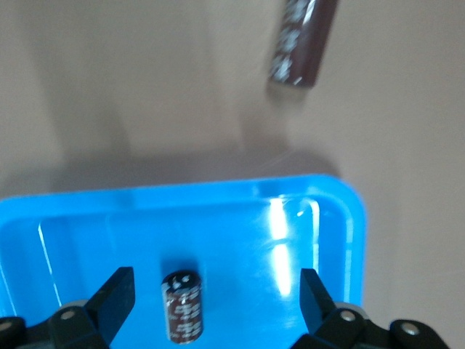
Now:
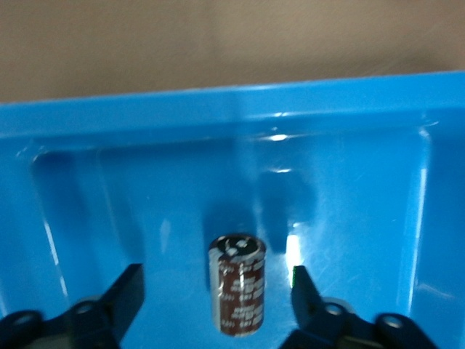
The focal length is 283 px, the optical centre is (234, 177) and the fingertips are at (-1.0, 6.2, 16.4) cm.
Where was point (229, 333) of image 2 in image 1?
[176, 341]
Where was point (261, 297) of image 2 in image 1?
[198, 316]
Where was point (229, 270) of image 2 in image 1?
[173, 299]
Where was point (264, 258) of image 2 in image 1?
[199, 289]
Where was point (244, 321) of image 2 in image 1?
[185, 333]
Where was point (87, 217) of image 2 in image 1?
[77, 253]
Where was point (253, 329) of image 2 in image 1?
[193, 338]
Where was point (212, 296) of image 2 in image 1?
[164, 315]
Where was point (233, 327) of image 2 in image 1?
[178, 337]
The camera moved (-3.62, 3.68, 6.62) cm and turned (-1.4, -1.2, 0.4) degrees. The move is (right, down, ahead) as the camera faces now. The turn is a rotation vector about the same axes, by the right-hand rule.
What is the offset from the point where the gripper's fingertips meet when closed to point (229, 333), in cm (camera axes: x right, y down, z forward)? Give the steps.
Same point in image 1: (176, 341)
Lens distortion: small
Corrected for the turn = (176, 341) rotated by (1.4, 1.2, -0.4) degrees = (184, 332)
Parallax in x = 184 - 229 = -45 px
Pixels from centre = 184 - 234 = -50 px
Depth = (focal length · move right - pixels from centre · move ahead) / parallax = (283 · (-3.62) - (-50) · 6.62) / (-45) = (-1024.46 - (-331)) / (-45) = -693.46 / (-45) = 15.4 cm
Right of the camera = (x - centre x) · depth / focal length = (229 - 234) · 15.4 / 283 = -0.3 cm
Down from the camera = (y - centre y) · depth / focal length = (333 - 177) · 15.4 / 283 = 8.5 cm
Offset = (right, down, depth) - fingertips = (-0.3, 8.5, 15.4) - (-1.0, 6.2, 16.4) = (0.7, 2.3, -1.0) cm
Is that point where the fingertips would close? no
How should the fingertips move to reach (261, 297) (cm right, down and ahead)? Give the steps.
Same point in image 1: (198, 316)
Lens distortion: small
Corrected for the turn = (198, 316) rotated by (1.4, 1.2, -0.4) degrees = (205, 307)
Parallax in x = 205 - 261 = -56 px
Pixels from centre = 205 - 234 = -29 px
Depth = (focal length · move right - pixels from centre · move ahead) / parallax = (283 · (-3.62) - (-29) · 6.62) / (-56) = (-1024.46 - (-191.98)) / (-56) = -832.48 / (-56) = 14.9 cm
Right of the camera = (x - centre x) · depth / focal length = (261 - 234) · 14.9 / 283 = 1.4 cm
Down from the camera = (y - centre y) · depth / focal length = (297 - 177) · 14.9 / 283 = 6.3 cm
Offset = (right, down, depth) - fingertips = (1.4, 6.3, 14.9) - (-1.0, 6.2, 16.4) = (2.4, 0.1, -1.5) cm
Is that point where the fingertips would close? maybe
